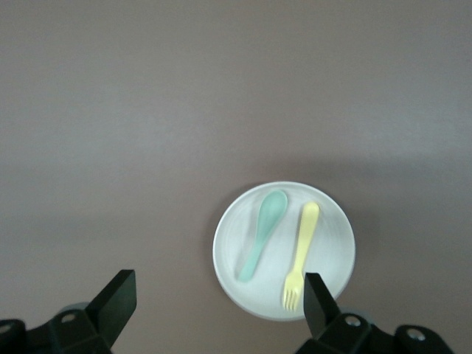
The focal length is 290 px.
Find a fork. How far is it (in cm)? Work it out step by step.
Location: (310, 213)
Edges: (288, 310), (312, 201)
Size in the image = sqrt((312 - 288)**2 + (310 - 201)**2) = 112 px
Actual size ~ 16.8 cm
Distance = focal length * actual size / size in the image = 290 * 16.8 / 112 = 43.5 cm
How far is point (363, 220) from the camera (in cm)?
42.0
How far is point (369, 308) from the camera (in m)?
0.43
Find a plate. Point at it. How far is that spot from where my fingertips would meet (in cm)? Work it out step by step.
Where the fingertips would meet: pixel (220, 288), depth ~ 16.4 cm
Plate: pixel (332, 252), depth ~ 41.8 cm
Ahead = object depth - fingertip depth = 41.8 - 16.4 = 25.4 cm
Right of the fingertips ~ 14.8 cm
Down from the fingertips ~ 4.4 cm
Total distance = sqrt(ahead**2 + right**2 + down**2) = sqrt(25.4**2 + 14.8**2 + 4.4**2) = 29.7 cm
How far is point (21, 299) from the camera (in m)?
0.43
